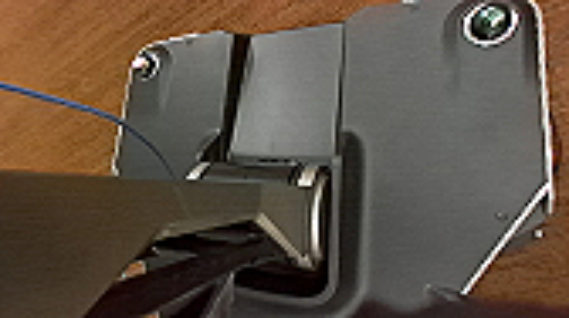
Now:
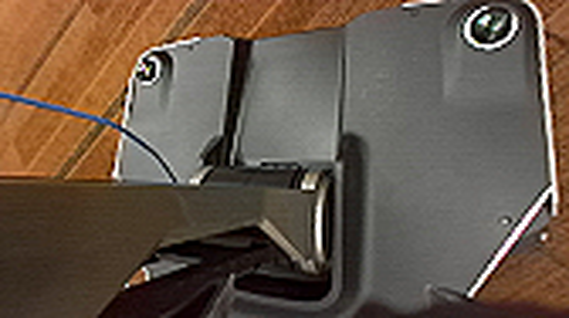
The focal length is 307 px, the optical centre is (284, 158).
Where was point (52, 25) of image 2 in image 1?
out of view
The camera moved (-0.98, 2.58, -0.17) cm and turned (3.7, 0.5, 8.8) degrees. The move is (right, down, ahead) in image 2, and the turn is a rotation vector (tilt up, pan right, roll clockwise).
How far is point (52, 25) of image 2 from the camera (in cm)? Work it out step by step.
In image 1: out of view, so can't triangulate
Estimated depth: about 109.5 cm
